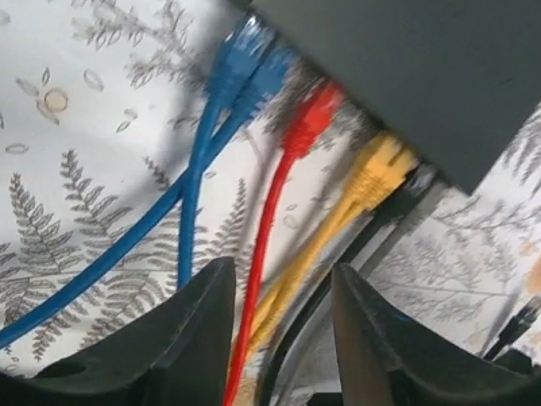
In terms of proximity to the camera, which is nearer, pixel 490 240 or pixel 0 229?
pixel 0 229

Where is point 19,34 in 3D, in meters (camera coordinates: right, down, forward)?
(-0.079, -0.053, 0.168)

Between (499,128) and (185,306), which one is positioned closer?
(185,306)

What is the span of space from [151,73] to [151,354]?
133 mm

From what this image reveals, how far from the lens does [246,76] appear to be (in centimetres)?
19.1

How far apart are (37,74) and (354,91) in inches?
4.47

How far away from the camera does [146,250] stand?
0.731ft

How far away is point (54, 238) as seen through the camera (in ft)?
0.66

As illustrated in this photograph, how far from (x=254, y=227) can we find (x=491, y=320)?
0.23m

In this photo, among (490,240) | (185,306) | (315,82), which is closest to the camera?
(185,306)

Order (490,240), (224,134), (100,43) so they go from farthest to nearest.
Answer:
(490,240)
(224,134)
(100,43)

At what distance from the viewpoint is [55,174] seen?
0.19m

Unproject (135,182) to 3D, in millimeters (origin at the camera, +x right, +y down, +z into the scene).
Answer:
(-52, -8, 207)

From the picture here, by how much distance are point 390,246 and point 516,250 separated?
13.3 centimetres

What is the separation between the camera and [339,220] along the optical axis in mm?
250

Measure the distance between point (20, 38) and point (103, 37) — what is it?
0.03 metres

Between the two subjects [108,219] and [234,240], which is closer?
[108,219]

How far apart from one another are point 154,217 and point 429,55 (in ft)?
0.42

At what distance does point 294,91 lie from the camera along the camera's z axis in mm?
222

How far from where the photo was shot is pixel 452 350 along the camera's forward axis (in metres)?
0.09

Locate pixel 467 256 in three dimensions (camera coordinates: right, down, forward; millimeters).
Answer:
(125, 34, 332)

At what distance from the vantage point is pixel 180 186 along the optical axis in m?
0.21

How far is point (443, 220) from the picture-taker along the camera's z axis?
0.30m
